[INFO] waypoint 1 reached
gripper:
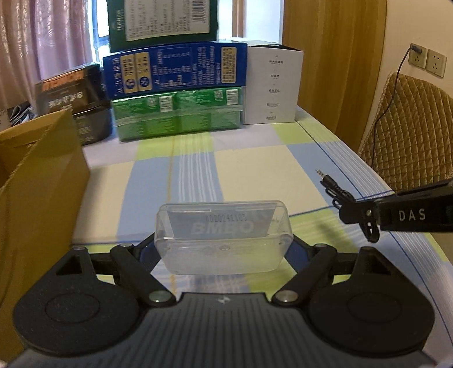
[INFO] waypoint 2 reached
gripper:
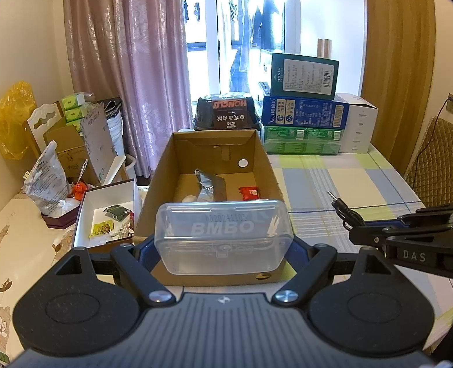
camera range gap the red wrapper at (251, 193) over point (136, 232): 9 inches
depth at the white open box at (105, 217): 32 inches
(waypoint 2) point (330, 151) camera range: 26 inches
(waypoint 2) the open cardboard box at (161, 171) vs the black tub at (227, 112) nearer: The open cardboard box
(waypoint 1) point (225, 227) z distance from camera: 5 inches
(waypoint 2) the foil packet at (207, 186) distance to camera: 18 inches
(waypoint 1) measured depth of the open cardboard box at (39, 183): 7 inches
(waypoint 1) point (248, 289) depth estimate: 8 inches
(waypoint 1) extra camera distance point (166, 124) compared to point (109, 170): 3 inches
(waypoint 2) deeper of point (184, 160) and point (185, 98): Point (185, 98)
